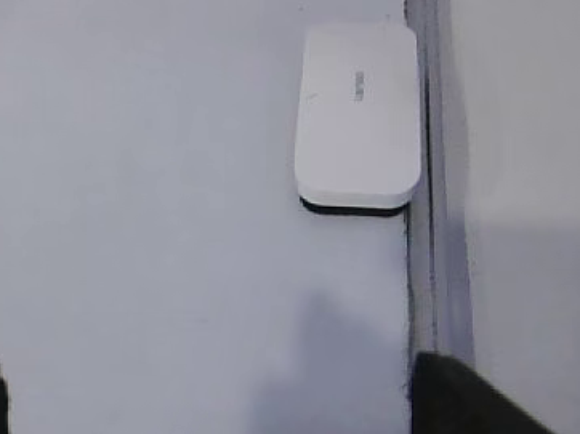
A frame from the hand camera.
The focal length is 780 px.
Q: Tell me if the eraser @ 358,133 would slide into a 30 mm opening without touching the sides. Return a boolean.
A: false
